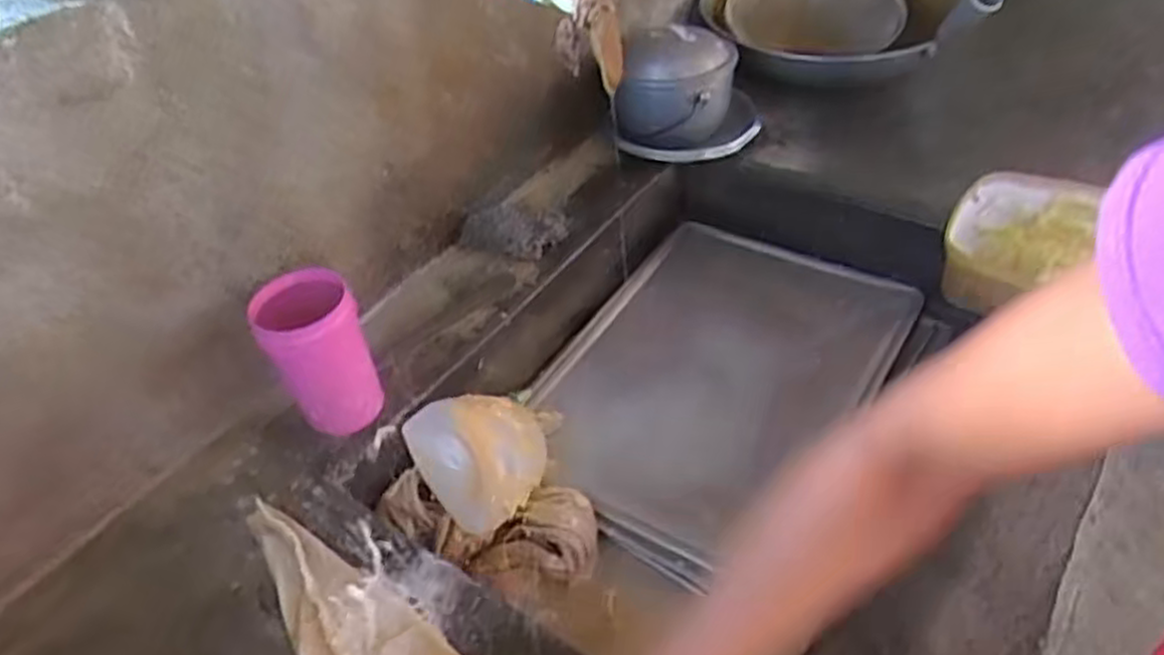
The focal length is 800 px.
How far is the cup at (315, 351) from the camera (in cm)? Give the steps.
Endpoints: (280, 275), (366, 426)
Actual size ~ 16.2 cm
Apparent size = sqrt((366 - 280)**2 + (426 - 275)**2) = 174 px
Depth = focal length * actual size / apparent size = 800 * 16.2 / 174 = 74.5 cm
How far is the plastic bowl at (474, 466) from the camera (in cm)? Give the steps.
Endpoints: (427, 404), (514, 515)
Actual size ~ 14.3 cm
Apparent size = sqrt((514 - 427)**2 + (515 - 404)**2) = 141 px
Depth = focal length * actual size / apparent size = 800 * 14.3 / 141 = 81.1 cm
